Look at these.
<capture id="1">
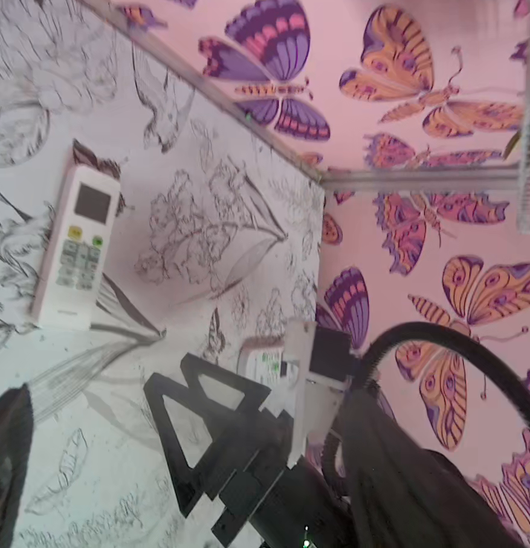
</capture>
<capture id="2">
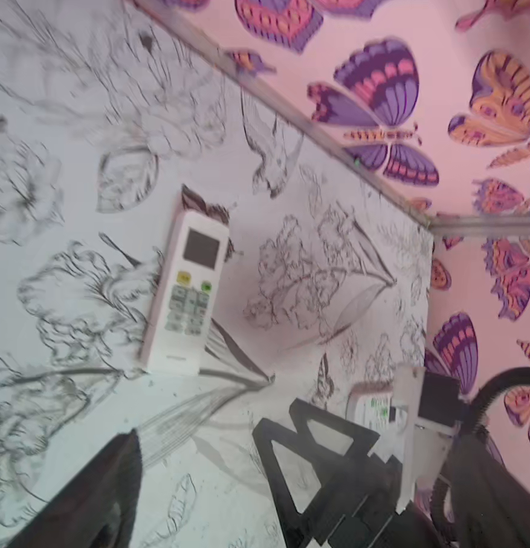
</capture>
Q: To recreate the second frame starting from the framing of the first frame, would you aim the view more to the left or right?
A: left
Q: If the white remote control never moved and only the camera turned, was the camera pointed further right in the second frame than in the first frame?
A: no
